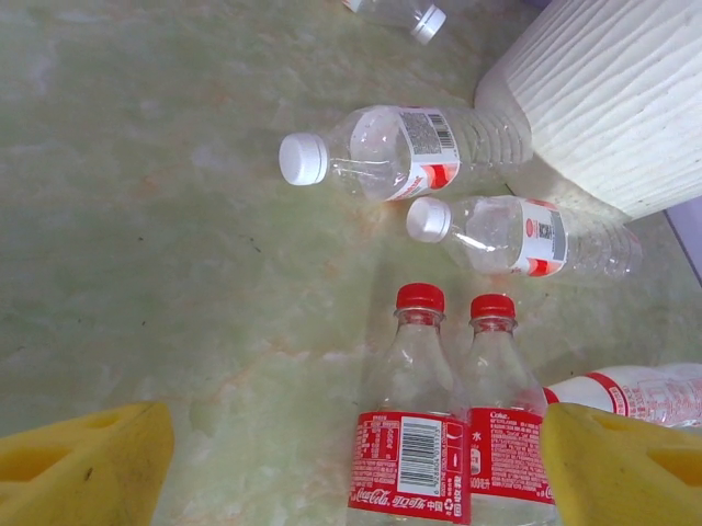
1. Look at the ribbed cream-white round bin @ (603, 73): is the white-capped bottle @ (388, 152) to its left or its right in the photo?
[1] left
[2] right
1
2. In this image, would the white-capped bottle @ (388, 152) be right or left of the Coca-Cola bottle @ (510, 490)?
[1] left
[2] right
1
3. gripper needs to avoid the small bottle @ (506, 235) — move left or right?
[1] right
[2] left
2
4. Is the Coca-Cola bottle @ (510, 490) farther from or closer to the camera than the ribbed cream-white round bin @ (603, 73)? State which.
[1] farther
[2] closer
2
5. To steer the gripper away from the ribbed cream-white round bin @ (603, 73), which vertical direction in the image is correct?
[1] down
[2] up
1
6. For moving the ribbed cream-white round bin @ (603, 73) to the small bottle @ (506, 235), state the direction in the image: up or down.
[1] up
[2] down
2
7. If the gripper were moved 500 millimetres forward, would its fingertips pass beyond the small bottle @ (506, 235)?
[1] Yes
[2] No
1
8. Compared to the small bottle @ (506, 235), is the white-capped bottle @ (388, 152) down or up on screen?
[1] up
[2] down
1
